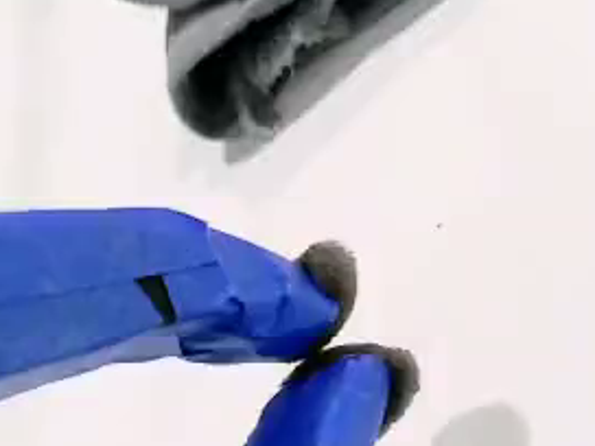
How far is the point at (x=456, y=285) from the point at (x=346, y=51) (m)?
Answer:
I get 0.079 m.
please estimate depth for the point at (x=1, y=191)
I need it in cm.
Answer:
I'd say 40.4 cm.
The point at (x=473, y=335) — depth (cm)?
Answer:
16.6 cm.
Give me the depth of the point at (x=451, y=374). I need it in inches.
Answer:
It's 6.5 in away.
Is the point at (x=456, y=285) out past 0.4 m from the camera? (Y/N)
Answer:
N
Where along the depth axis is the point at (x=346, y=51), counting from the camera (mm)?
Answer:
About 232 mm from the camera.
